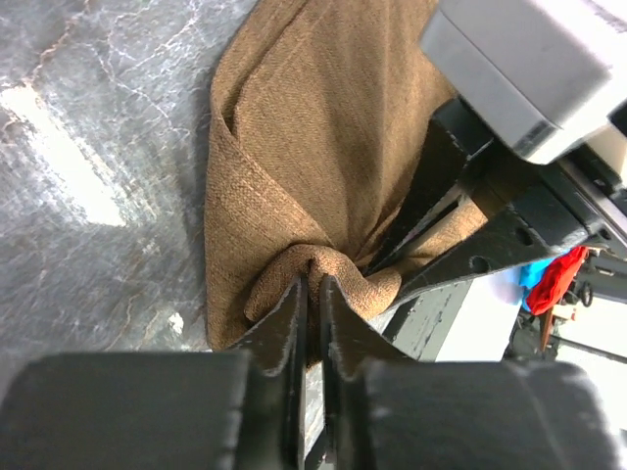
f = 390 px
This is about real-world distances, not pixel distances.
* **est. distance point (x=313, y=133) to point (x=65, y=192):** 102 mm.
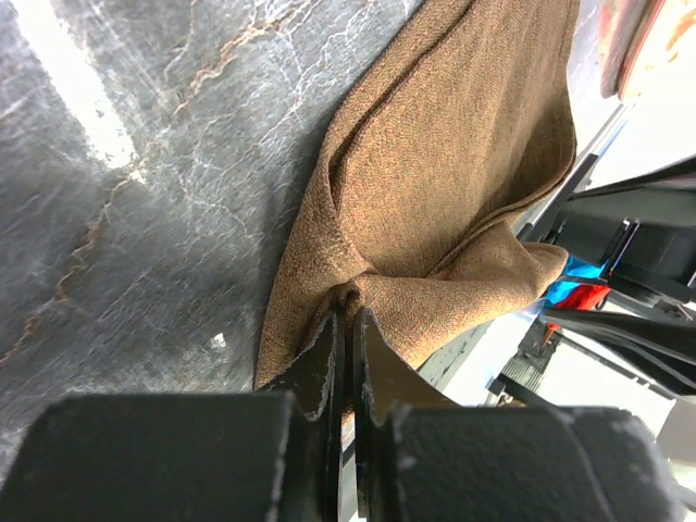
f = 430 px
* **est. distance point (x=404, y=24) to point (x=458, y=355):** 330 mm.
